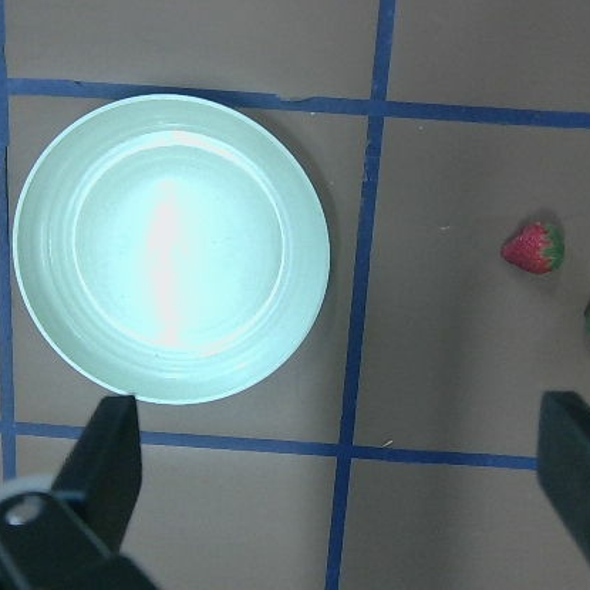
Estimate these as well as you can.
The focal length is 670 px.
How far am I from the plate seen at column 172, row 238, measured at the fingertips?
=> about 290 mm
